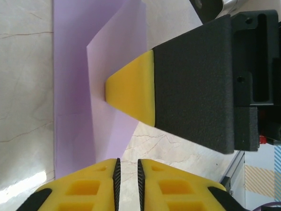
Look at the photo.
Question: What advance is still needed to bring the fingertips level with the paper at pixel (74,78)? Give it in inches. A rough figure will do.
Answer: 2 in more.

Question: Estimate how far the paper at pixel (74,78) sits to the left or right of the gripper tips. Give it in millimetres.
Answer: 36 mm to the left, roughly.

